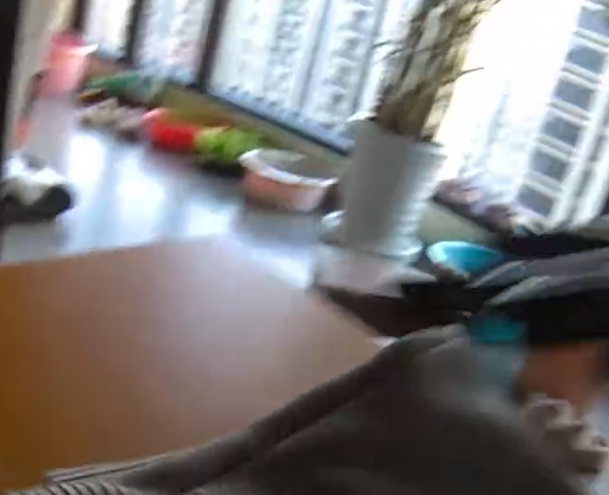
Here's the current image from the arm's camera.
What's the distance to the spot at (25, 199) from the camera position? Close to 5.7 ft.
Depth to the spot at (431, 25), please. The camera is 6.3 ft from the spot at (431, 25).
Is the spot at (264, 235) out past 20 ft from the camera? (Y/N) N
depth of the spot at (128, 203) Somewhere near 6.7 ft.
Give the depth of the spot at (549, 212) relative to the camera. The spot at (549, 212) sits about 6.7 ft away.
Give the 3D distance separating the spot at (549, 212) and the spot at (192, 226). ~3.8 ft
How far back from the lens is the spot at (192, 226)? The depth is 6.5 ft.
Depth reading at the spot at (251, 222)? It's roughly 7.1 ft from the lens.
